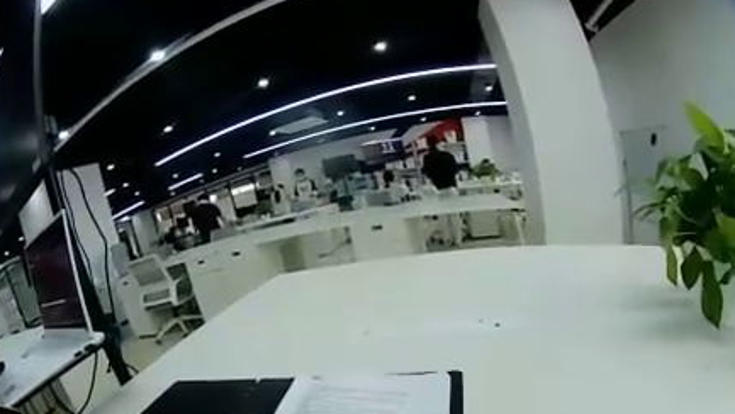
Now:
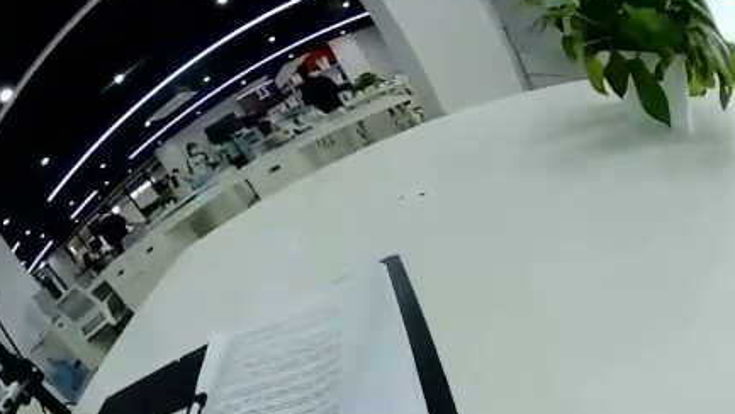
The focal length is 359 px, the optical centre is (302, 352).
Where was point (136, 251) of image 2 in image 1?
[222, 249]
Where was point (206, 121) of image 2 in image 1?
[326, 151]
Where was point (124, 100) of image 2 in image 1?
[260, 104]
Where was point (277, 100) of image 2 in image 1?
[397, 157]
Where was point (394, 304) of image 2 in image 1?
[447, 412]
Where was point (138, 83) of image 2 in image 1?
[278, 93]
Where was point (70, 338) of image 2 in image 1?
[129, 299]
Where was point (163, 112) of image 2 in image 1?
[290, 128]
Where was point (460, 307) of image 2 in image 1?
out of view
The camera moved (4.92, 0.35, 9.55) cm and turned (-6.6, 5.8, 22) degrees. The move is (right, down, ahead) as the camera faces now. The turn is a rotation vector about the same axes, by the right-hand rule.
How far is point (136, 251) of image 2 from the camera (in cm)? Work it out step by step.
Match in image 1: (222, 249)
Lens distortion: too large to triangulate
Estimated depth: about 269.8 cm
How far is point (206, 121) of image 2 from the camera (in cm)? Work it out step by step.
Match in image 1: (326, 151)
Lens distortion: too large to triangulate
Estimated depth: about 508.1 cm
